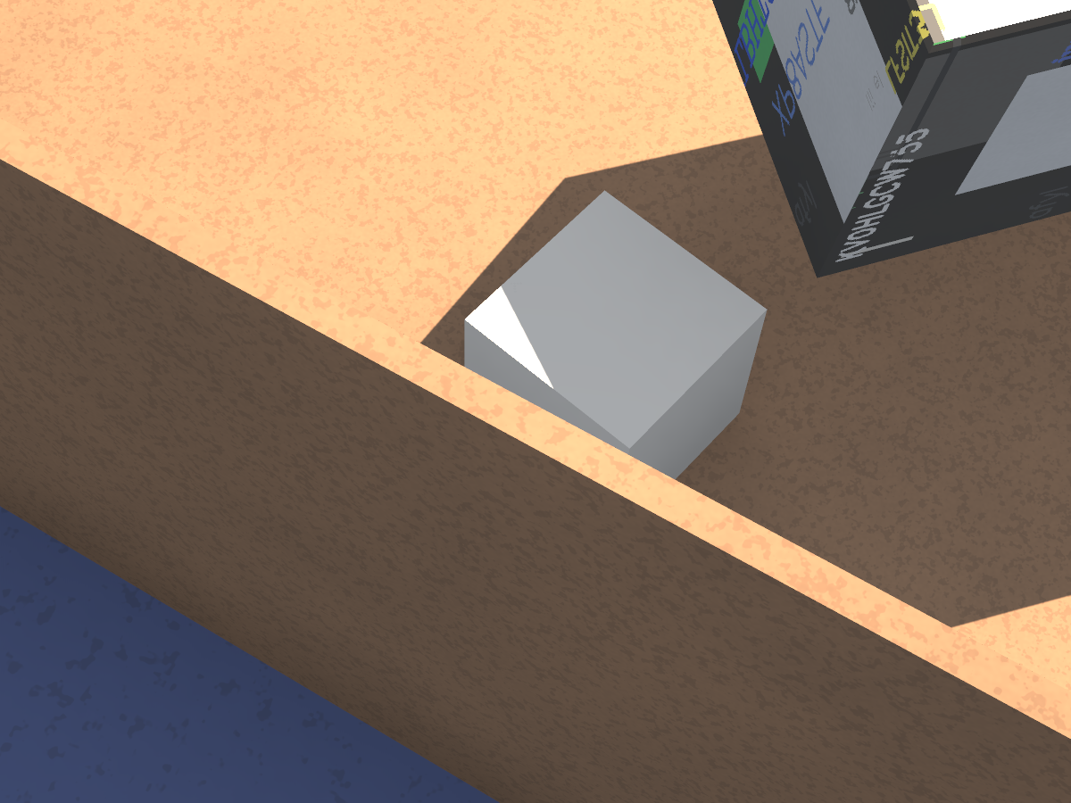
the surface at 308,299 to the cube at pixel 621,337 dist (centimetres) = 10.4
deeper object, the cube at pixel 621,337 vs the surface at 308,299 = cube at pixel 621,337
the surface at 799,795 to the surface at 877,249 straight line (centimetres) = 10.7
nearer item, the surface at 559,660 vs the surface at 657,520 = surface at 657,520
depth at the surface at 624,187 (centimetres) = 35.1
